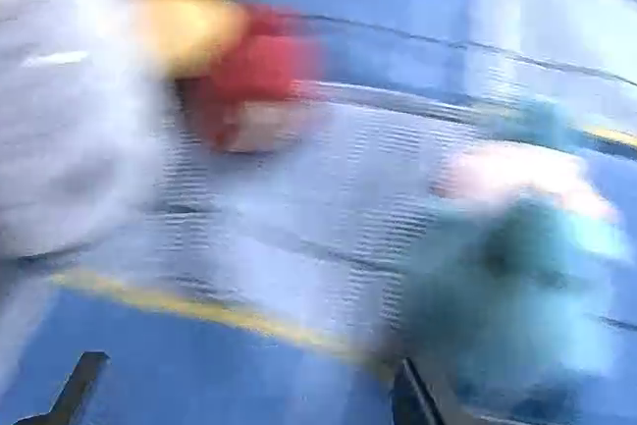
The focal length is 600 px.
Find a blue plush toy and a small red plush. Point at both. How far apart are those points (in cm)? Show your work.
Blue plush toy: at (511, 263), depth ≈ 18.3 cm
Small red plush: at (249, 104), depth ≈ 27.8 cm
Difference in the image plane ≈ 10.8 cm
Depth difference = 27.8 - 18.3 = 9.5 cm
Distance = √(difference in the image plane² + depth difference²) = √(10.8² + 9.5²) = 14.4 cm
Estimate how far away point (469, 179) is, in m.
0.250
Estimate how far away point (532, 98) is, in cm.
29.7
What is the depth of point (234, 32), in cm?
29.7
